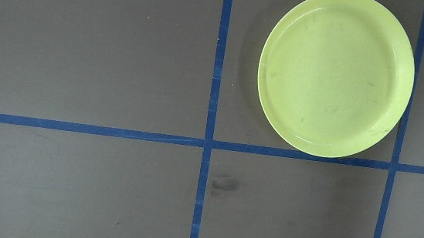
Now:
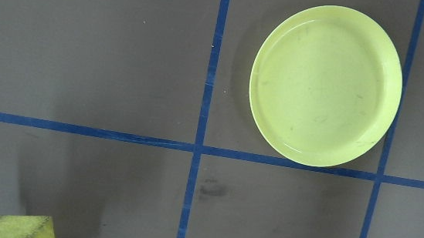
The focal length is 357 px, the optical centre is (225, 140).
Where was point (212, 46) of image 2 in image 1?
[218, 39]
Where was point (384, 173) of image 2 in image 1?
[399, 162]
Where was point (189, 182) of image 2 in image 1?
[200, 177]
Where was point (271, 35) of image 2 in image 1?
[278, 24]
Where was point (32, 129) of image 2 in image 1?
[42, 130]
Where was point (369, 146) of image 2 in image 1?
[382, 135]
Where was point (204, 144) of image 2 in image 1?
[214, 139]
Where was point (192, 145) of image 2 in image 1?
[202, 140]
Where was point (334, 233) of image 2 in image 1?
[349, 224]
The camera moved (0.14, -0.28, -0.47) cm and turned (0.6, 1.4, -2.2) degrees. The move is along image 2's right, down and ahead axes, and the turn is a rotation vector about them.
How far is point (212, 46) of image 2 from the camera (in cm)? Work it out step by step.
Same point in image 1: (218, 39)
Lens distortion: small
Corrected for the turn = (218, 39) rotated by (-0.6, -1.4, 2.2) degrees = (213, 43)
Shift in y = 43 - 46 = -3 px, too small to triangulate
Depth: about 40.6 cm
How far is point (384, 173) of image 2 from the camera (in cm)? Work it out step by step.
Same point in image 1: (399, 162)
Lens distortion: small
Corrected for the turn = (399, 162) rotated by (-0.6, -1.4, 2.2) degrees = (387, 172)
Shift in x = 387 - 384 = 3 px, too small to triangulate
Depth: about 46.1 cm
